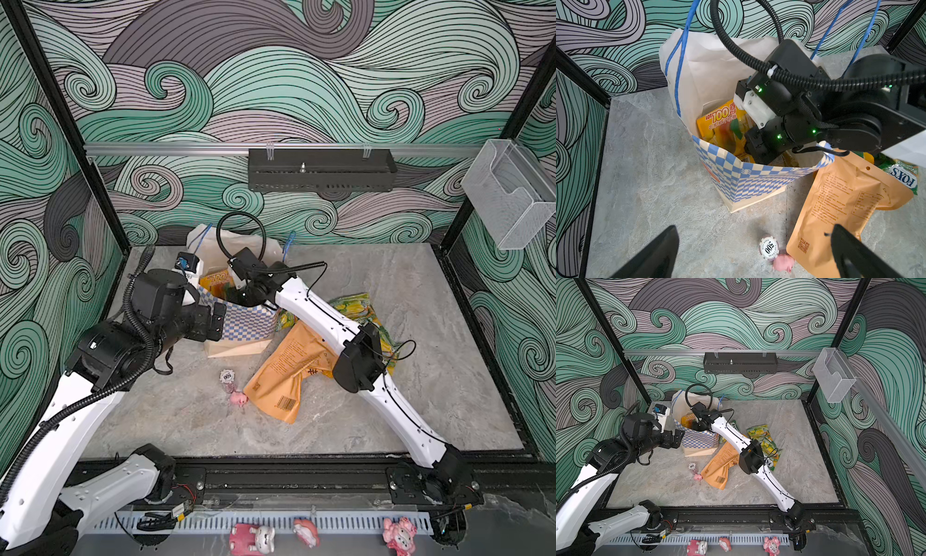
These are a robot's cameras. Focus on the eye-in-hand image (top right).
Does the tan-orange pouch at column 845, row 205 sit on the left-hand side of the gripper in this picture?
no
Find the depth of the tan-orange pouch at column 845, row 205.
13.3 in
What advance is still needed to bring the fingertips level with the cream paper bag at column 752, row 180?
4.9 in
